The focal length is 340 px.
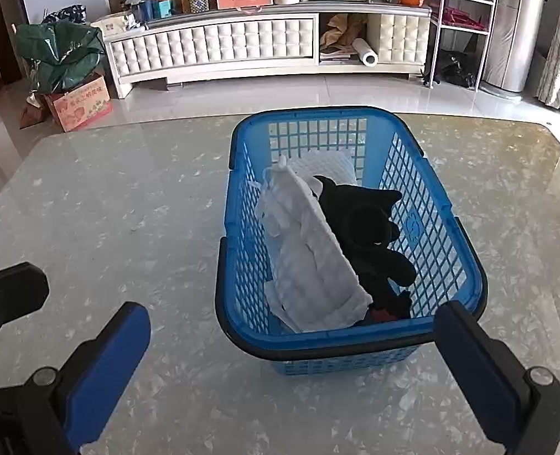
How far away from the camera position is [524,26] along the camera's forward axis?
114.0cm

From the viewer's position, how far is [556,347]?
25.8 centimetres

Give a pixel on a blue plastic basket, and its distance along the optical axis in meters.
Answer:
(434, 227), 0.252 meters

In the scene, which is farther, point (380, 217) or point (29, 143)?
point (29, 143)

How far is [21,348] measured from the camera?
0.295 meters

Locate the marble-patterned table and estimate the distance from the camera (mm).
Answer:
(97,205), 451 mm

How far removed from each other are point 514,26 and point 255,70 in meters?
1.368

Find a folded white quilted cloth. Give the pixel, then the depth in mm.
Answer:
[312,265], 268 mm

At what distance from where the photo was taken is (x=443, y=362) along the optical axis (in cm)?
27.8

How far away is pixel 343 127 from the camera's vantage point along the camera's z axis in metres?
0.353

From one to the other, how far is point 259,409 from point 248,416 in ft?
0.038

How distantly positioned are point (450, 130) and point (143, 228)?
522mm

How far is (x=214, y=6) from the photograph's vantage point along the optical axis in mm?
1318

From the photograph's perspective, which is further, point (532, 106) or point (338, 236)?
point (532, 106)

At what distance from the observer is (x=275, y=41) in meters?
1.439

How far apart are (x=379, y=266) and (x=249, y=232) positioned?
11.0 centimetres

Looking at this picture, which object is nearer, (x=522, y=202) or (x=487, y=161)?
(x=522, y=202)

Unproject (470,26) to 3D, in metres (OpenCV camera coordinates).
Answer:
(0.918, -0.960, 1.239)

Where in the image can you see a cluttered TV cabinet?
[257,45]

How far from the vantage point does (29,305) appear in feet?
0.334

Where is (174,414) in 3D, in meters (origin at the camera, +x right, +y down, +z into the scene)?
(-0.096, 0.169, 0.261)
